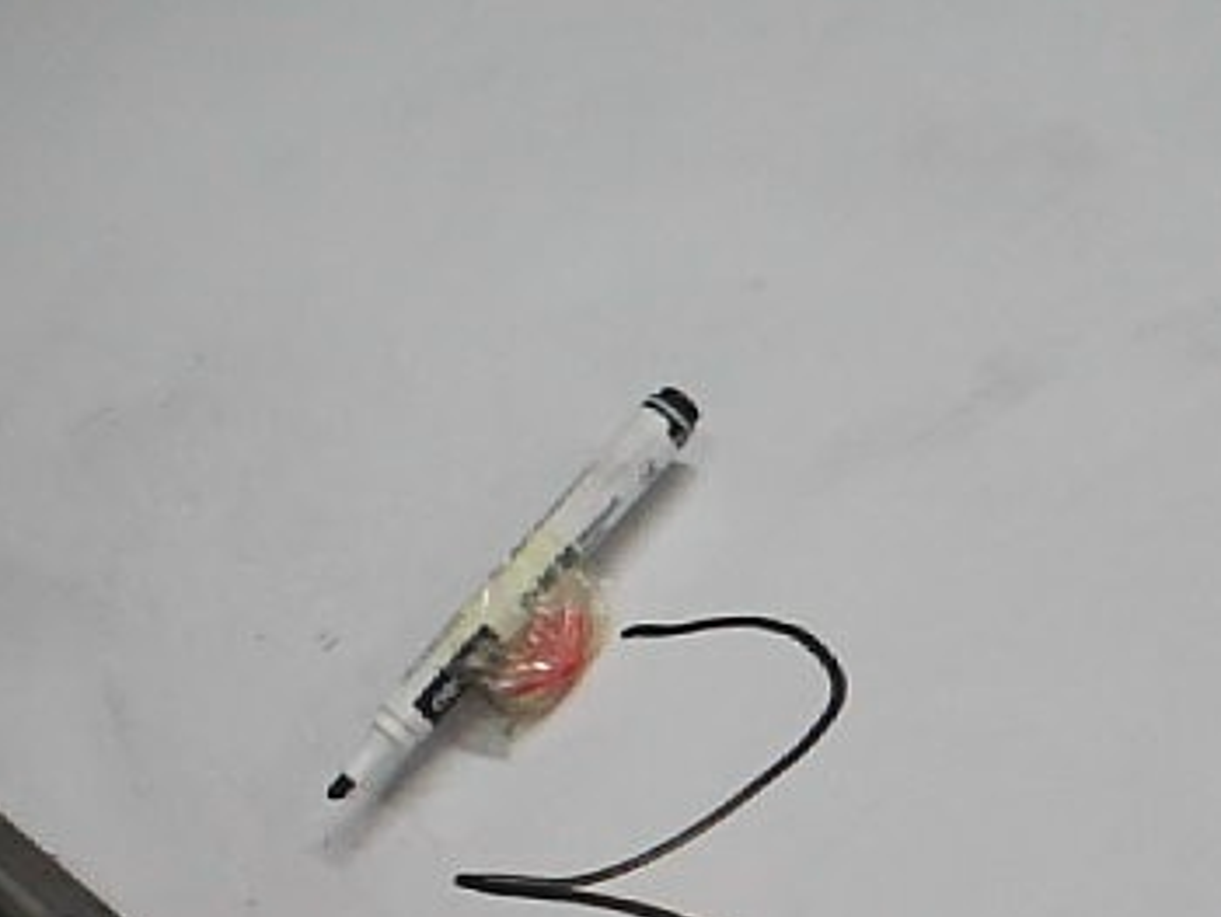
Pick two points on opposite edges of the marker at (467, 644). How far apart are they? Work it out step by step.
Actual span: about 13.9 cm
Opposite edges: (334, 795), (689, 397)
Span in the image = sqrt((689 - 334)^2 + (795 - 397)^2) = 533 px
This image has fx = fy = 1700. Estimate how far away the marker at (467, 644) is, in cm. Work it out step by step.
Depth = focal length * actual span / span in the image = 1700 * 13.9 / 533 = 44.3 cm
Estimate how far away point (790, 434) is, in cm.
44.8
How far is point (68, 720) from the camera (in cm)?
52.2
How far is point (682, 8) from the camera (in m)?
0.566
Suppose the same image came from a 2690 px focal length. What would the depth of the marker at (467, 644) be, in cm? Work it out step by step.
Depth = focal length * actual span / span in the image = 2690 * 13.9 / 533 = 70.2 cm
